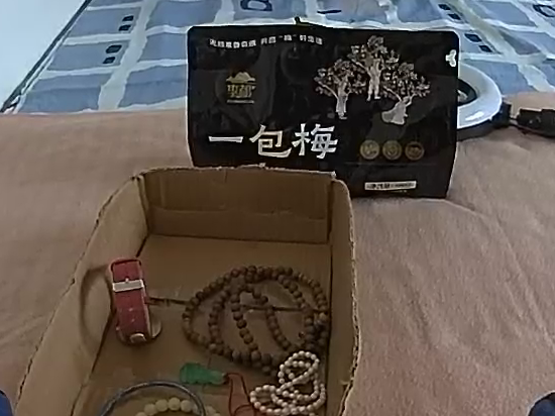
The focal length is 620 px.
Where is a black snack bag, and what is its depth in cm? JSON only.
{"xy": [358, 104], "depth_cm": 52.9}
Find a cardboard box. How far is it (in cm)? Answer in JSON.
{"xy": [190, 227], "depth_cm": 50.9}
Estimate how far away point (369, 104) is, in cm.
52.8
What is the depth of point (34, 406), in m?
0.319
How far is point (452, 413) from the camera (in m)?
0.362
